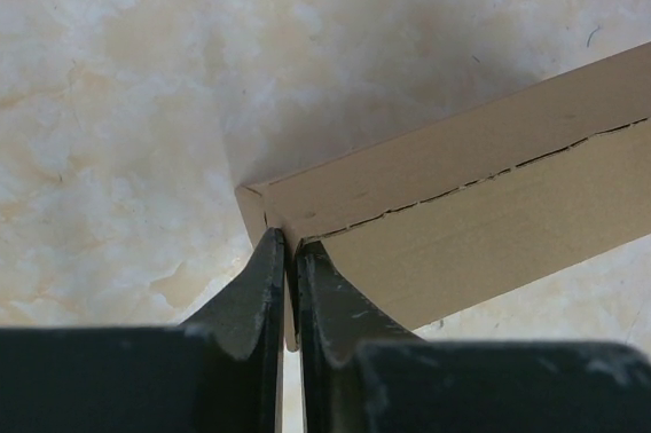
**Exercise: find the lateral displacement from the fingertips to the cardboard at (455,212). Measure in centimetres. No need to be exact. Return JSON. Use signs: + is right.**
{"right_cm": 6}

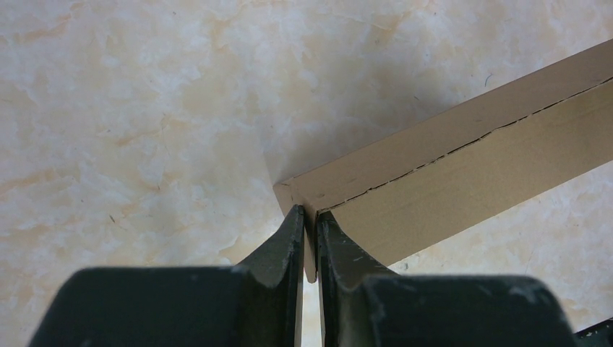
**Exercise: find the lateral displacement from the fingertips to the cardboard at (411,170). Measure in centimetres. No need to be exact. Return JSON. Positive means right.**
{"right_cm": 6}

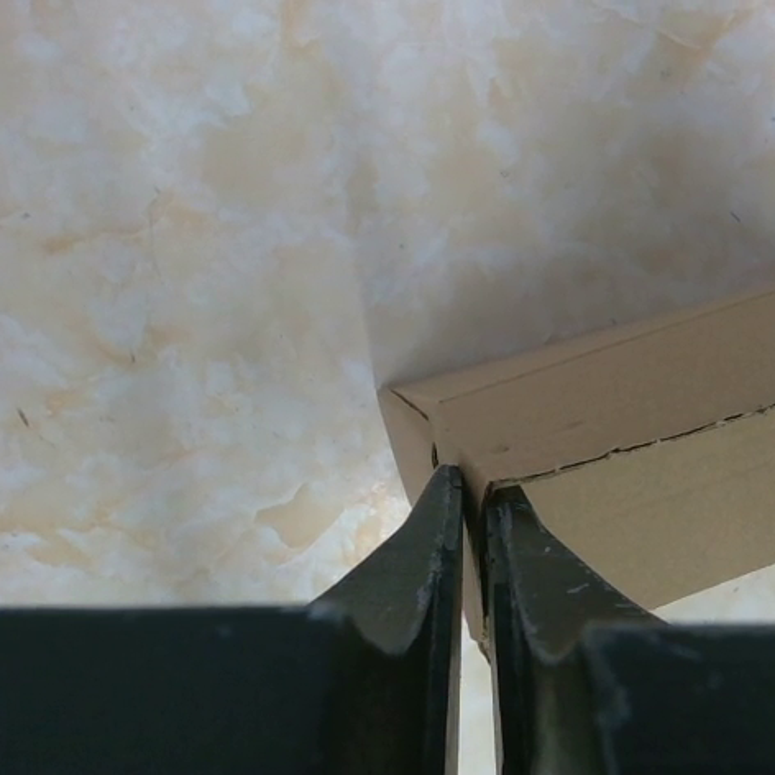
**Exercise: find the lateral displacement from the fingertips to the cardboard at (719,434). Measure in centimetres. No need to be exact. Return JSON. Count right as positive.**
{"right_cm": 6}

